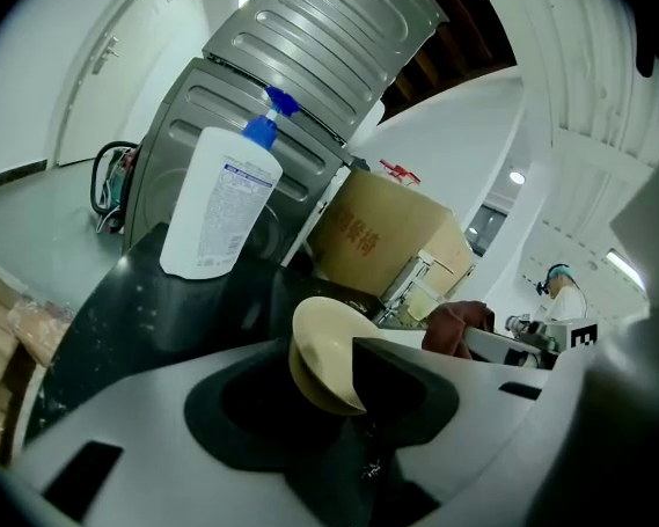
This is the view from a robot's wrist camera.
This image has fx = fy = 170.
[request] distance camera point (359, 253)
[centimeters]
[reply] 62.3
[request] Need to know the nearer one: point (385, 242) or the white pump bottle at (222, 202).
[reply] white pump bottle at (222, 202)
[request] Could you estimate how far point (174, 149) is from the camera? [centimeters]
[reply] 28.7
